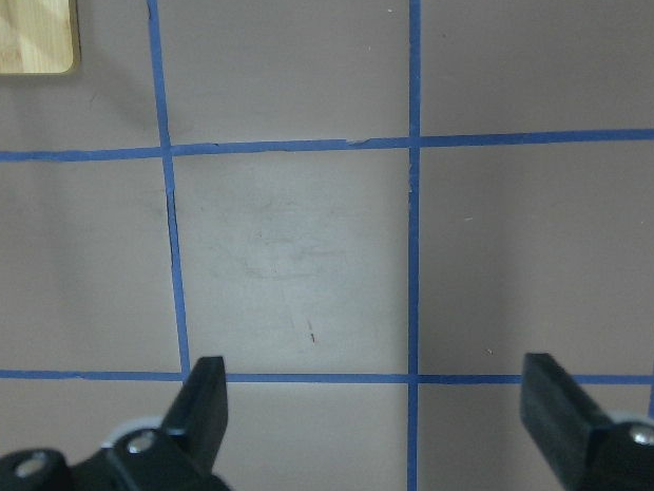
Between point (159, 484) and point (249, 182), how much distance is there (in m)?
0.41

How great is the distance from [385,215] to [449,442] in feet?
0.81

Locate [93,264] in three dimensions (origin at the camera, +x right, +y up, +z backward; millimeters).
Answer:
(-239, -19, -511)

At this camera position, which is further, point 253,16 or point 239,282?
point 239,282

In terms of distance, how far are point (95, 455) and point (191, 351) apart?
1.419ft

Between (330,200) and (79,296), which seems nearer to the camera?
(330,200)

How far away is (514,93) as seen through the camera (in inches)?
17.24

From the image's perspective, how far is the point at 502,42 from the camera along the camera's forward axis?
431 millimetres

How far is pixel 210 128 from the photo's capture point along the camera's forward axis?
47.1cm

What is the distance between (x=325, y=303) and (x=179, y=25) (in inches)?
11.61

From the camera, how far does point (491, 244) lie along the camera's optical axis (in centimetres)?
46.7

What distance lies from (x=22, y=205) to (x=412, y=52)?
413mm

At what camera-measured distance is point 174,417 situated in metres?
0.11

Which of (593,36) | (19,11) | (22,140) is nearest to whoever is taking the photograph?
(593,36)

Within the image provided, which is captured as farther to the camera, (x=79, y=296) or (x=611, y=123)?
(x=79, y=296)

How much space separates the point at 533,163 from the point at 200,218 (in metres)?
0.32

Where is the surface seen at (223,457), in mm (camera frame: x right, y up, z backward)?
(-113, -232, -541)

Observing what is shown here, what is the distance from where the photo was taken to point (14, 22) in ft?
1.52

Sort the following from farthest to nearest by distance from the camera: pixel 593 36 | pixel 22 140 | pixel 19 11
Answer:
pixel 22 140 → pixel 19 11 → pixel 593 36

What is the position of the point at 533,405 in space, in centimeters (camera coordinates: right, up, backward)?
(5.7, -4.4, -13.4)

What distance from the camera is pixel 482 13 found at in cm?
42.8

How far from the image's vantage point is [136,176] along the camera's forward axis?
48.8 centimetres

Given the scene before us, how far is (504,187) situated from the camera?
45.5 cm
